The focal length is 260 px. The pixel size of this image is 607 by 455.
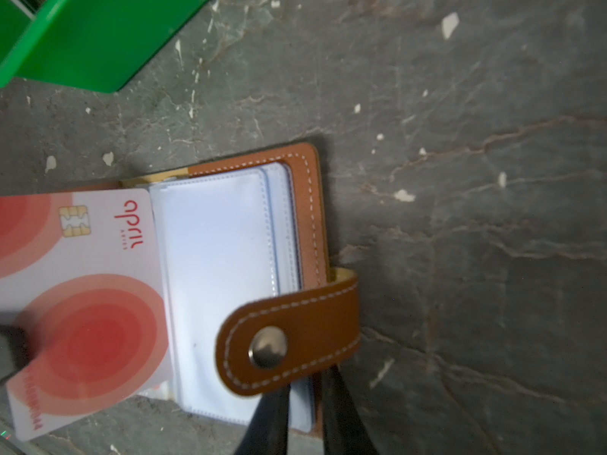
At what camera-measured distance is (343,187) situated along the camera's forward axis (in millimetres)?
90

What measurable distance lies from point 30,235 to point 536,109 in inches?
6.70

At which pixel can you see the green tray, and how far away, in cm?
(68, 55), 9.5 cm

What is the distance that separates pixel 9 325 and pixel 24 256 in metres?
0.02

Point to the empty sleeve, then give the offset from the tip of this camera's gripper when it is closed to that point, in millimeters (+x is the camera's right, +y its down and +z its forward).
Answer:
(214, 275), offset (-35, -33, 7)

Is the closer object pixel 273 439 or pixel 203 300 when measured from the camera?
pixel 273 439

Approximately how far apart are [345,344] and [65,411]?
11.3 cm

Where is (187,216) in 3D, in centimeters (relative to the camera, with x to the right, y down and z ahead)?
(-4.7, -0.4, 10.4)

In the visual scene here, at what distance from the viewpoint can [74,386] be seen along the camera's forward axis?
101 mm

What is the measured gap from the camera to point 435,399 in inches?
3.37

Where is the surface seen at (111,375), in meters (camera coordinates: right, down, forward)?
(-0.079, 0.058, 0.106)

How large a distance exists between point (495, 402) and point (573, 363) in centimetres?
2.4

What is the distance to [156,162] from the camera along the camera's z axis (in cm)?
12.1

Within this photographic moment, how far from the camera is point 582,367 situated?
71mm

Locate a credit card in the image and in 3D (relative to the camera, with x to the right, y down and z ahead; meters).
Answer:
[76, 283], at (-0.090, 0.021, 0.102)

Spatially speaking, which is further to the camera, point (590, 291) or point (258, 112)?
point (258, 112)

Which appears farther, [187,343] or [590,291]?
[187,343]

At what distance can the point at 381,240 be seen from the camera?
0.09 m

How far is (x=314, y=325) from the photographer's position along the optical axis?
0.228 feet

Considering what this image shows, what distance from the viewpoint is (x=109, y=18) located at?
3.50 inches
